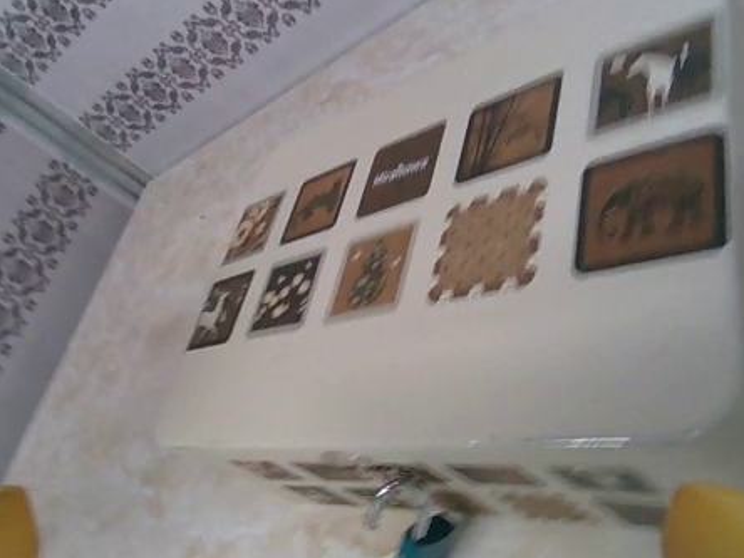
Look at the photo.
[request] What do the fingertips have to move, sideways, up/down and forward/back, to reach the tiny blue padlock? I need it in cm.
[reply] Right 2.9 centimeters; down 12.4 centimeters; forward 10.6 centimeters
